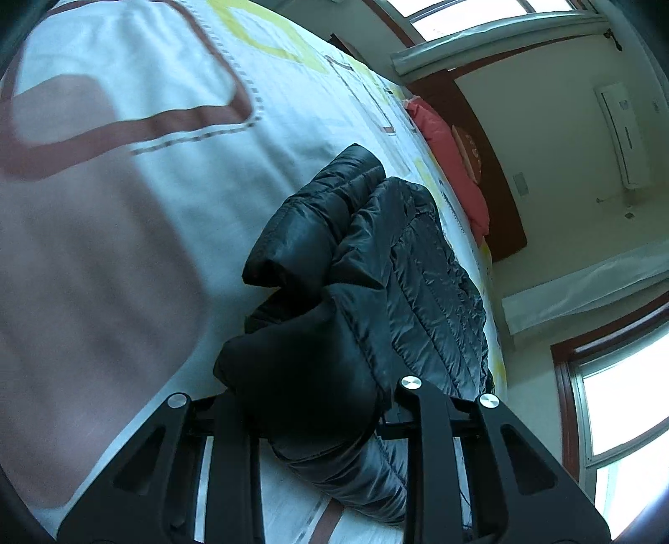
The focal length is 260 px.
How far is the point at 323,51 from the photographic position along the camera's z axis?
1.388ft

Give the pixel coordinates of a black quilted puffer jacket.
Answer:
[402, 268]

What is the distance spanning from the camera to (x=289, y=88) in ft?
0.808

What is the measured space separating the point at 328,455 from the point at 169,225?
0.126m

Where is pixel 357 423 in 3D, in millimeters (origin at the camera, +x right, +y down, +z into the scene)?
(7, 45, 69)

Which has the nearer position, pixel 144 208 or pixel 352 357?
pixel 352 357

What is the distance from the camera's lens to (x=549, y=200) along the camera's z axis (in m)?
1.418

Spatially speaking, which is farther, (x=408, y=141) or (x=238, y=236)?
(x=408, y=141)

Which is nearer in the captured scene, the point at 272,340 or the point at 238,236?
the point at 272,340

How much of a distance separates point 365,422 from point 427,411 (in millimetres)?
19

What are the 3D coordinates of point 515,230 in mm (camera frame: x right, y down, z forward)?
(1361, -324, 1593)

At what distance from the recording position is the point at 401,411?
0.073 metres

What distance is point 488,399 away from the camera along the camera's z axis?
0.065 m

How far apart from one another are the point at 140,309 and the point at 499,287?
1.920 metres

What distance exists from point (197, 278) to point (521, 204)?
2114 mm

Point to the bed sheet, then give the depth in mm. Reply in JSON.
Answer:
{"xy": [126, 176], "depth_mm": 96}

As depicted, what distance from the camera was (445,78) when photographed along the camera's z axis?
1.255 metres

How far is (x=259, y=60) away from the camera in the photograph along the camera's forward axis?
0.709 ft

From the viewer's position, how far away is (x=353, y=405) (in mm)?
70
